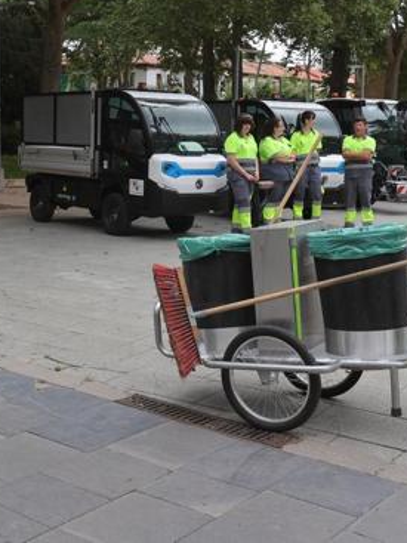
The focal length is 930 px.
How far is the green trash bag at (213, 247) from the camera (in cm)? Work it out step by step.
Endpoints: (178, 250), (250, 242)
Actual size ≈ 39.0 cm
Apparent size = √((250 - 178)² + (250 - 242)²) = 72 px
Distance from the camera = focal length · actual size / apparent size = 930 · 39.0 / 72 = 503.8 cm
